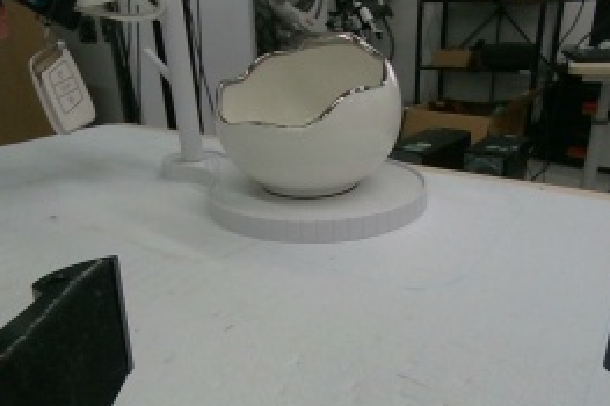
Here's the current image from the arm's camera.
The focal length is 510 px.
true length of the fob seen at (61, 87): 6.6 cm.
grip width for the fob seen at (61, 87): 3.8 cm.
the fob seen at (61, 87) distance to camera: 39.1 cm.
